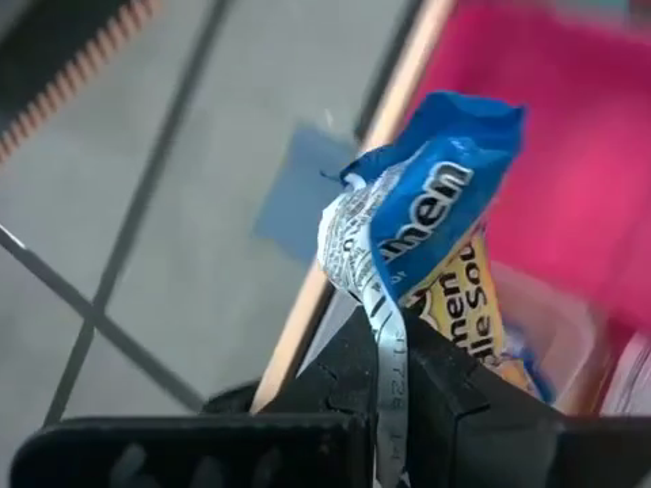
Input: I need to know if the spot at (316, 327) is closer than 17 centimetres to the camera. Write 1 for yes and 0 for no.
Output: 0
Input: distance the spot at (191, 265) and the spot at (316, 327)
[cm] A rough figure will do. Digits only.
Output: 121
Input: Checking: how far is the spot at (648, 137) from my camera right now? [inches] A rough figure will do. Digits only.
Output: 10
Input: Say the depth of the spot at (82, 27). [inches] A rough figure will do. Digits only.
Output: 68
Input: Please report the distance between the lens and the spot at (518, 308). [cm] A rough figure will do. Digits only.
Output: 26
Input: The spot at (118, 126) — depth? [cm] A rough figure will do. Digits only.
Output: 162
